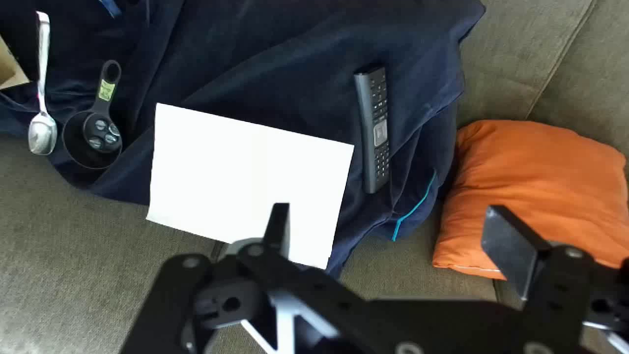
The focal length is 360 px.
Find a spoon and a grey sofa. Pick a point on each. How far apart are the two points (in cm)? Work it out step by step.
Spoon: pixel (42, 89), depth ~ 53.4 cm
Grey sofa: pixel (89, 255), depth ~ 56.2 cm
Gap across the image ~ 25.7 cm
Depth gap = 56.2 - 53.4 = 2.8 cm
Straight-line distance = sqrt(gap across the image**2 + depth gap**2) = sqrt(25.7**2 + 2.8**2) = 25.9 cm
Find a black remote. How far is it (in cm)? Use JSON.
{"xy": [374, 130], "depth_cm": 51.0}
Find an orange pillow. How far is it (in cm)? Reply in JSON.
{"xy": [535, 191], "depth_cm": 64.3}
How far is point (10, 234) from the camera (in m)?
0.540
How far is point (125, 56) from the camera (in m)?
0.530
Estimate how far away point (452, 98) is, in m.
0.571
